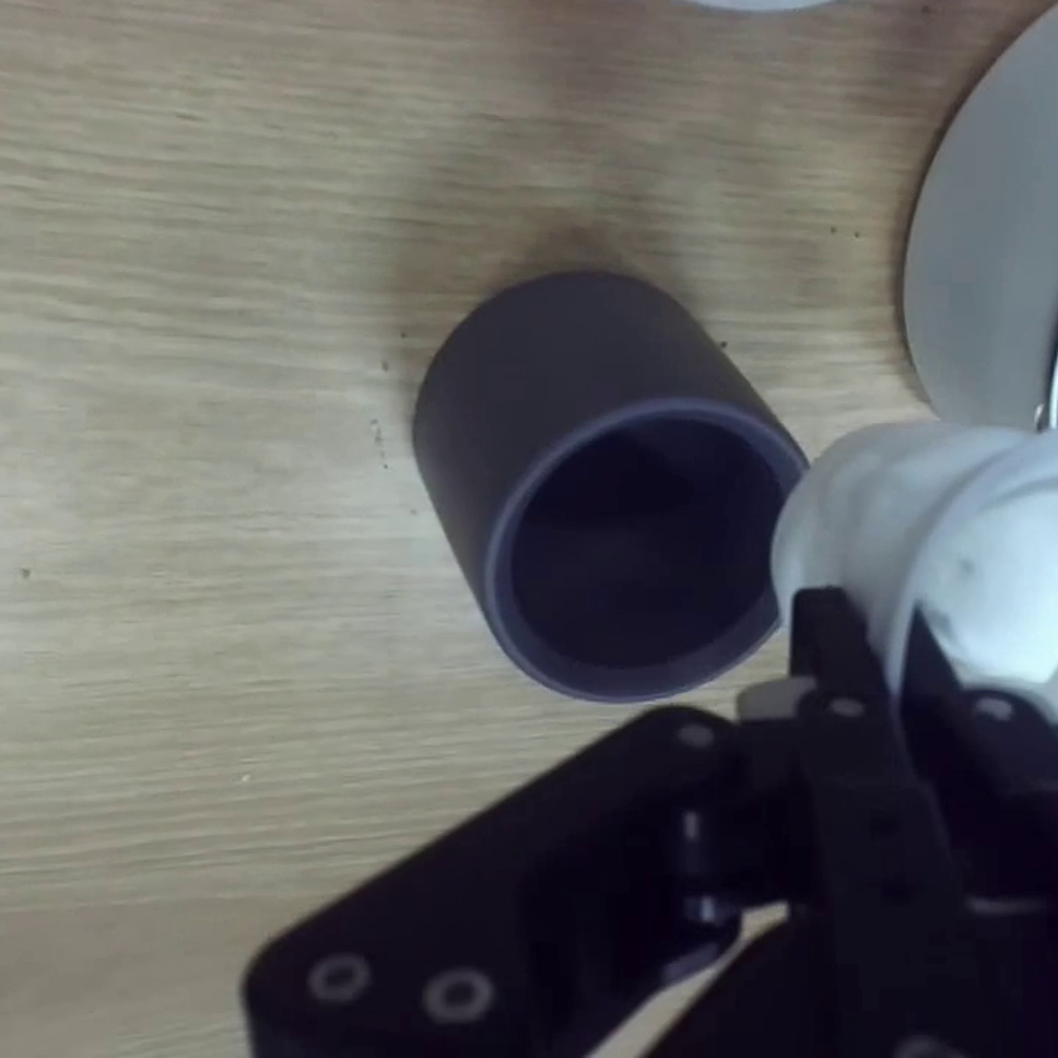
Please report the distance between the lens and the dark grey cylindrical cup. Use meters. Around 0.228m
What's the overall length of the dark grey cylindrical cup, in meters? Around 0.116m
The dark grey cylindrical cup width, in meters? Around 0.078m
